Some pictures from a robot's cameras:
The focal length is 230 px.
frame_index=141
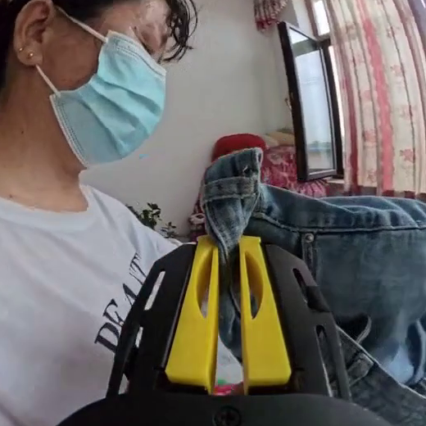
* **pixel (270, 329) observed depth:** 6.6 cm
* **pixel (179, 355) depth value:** 6.0 cm
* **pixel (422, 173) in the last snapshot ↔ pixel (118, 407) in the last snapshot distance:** 210.8 cm
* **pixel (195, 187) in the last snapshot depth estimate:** 212.0 cm
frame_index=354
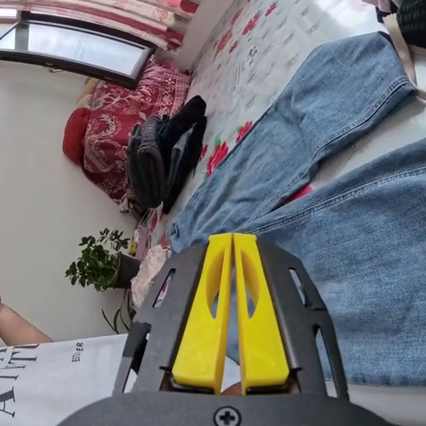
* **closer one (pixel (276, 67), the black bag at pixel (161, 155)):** pixel (276, 67)
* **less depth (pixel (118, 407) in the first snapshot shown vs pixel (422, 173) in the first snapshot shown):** pixel (118, 407) in the first snapshot shown
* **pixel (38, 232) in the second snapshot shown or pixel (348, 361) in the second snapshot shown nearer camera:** pixel (348, 361) in the second snapshot shown
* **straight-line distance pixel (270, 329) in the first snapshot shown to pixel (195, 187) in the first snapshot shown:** 208.0 cm
